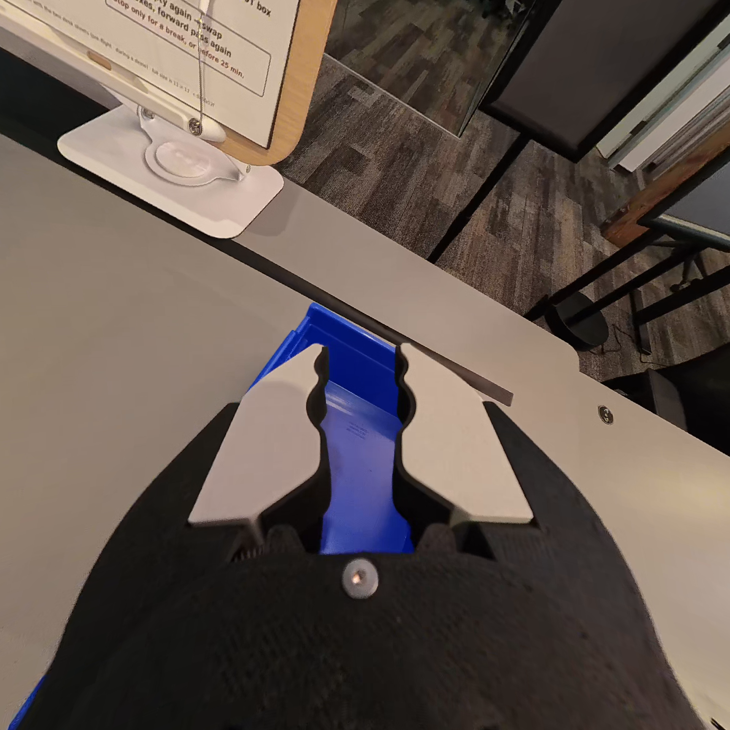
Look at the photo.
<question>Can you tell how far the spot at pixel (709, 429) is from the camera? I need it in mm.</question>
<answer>Somewhere near 855mm.</answer>
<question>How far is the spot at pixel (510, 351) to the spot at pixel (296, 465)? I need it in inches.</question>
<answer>About 18.8in, straight-line.</answer>
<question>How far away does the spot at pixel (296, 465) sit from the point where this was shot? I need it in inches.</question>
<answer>Its depth is about 2.9in.</answer>
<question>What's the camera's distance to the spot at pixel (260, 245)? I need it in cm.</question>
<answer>40.3cm.</answer>
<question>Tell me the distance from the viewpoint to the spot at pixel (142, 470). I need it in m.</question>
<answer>Looks like 0.267m.</answer>
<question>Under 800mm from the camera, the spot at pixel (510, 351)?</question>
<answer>yes</answer>
